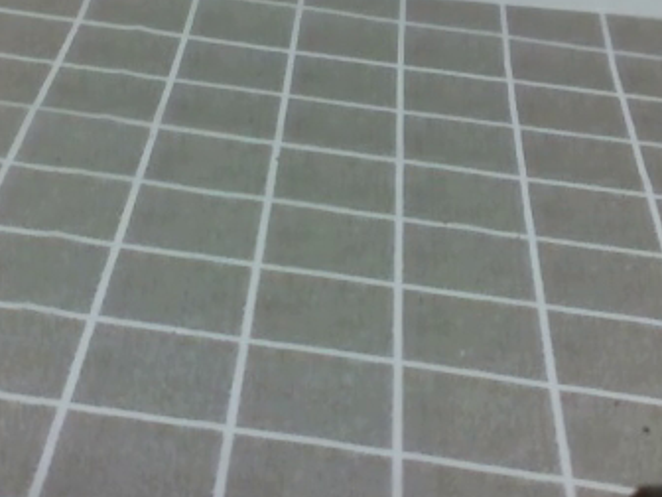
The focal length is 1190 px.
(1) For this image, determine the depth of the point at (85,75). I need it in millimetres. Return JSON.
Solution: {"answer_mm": 484}
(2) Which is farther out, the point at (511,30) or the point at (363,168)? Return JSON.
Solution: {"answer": "point at (511,30)"}
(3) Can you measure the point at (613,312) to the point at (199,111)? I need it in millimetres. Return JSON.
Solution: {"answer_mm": 177}
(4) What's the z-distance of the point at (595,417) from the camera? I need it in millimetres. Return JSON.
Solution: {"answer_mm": 368}
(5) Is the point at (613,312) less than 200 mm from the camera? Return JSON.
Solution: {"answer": false}
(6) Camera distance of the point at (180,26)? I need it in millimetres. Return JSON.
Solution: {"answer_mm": 527}
